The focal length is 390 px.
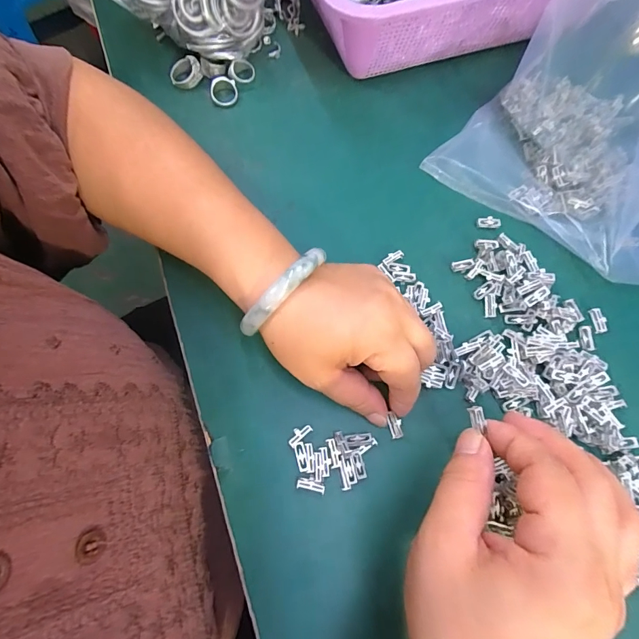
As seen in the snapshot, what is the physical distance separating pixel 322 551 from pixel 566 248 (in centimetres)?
26.3

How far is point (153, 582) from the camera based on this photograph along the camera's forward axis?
0.192 metres

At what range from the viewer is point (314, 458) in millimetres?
239

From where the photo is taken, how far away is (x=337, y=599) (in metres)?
0.225

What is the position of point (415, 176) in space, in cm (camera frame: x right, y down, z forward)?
(7.6, -11.7, 30.9)

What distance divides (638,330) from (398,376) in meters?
0.193

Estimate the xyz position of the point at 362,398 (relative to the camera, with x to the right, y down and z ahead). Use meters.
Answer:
(0.024, 0.045, 0.231)

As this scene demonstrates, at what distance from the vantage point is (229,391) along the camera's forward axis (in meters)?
0.255

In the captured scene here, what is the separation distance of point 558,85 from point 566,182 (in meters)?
0.088

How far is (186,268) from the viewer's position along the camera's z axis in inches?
10.42

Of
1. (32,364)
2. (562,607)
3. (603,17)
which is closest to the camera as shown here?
(562,607)

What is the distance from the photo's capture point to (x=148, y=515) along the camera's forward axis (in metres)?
0.201

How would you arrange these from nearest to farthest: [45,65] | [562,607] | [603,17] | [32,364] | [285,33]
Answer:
[562,607], [32,364], [45,65], [603,17], [285,33]

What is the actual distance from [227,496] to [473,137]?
31.8cm

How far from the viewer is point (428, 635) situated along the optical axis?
6.25 inches

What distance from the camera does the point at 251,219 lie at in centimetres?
22.8

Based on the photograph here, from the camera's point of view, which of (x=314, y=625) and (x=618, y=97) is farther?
(x=618, y=97)

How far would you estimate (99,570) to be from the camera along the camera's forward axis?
179 mm

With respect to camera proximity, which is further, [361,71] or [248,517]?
[361,71]

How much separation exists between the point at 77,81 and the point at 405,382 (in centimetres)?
26.6

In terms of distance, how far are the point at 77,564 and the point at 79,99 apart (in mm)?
247

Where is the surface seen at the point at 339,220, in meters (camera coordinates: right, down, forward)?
(0.015, -0.080, 0.302)

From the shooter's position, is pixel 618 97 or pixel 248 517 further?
pixel 618 97
